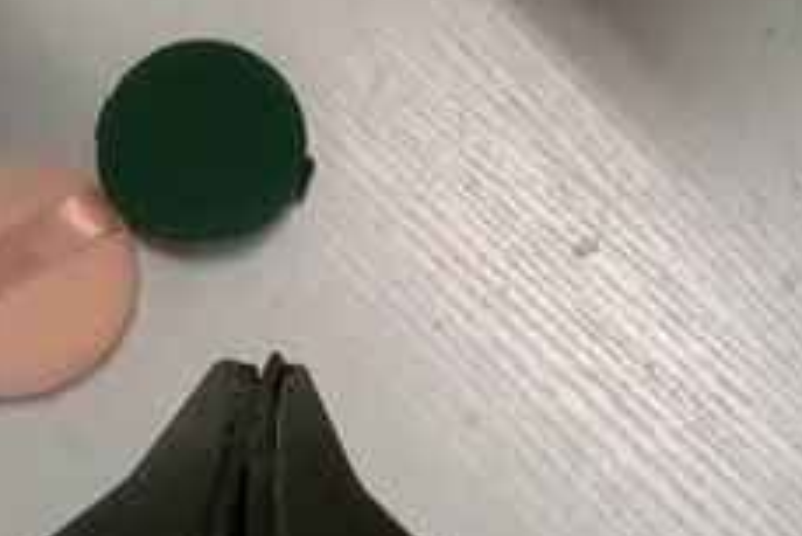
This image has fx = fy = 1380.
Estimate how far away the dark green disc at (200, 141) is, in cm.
33.3
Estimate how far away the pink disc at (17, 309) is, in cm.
34.1
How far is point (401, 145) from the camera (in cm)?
33.3
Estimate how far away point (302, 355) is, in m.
0.324
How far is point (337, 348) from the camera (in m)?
0.324
